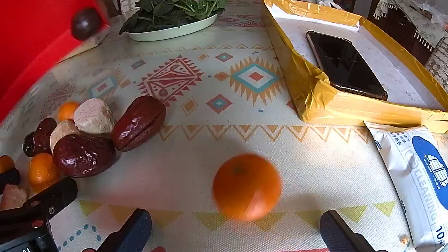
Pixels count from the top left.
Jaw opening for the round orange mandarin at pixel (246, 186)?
Around 3.7 centimetres across.
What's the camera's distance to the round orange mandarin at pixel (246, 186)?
It's roughly 9.6 centimetres from the lens.
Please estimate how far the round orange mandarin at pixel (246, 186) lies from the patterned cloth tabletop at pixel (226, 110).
The distance is about 9.0 centimetres.
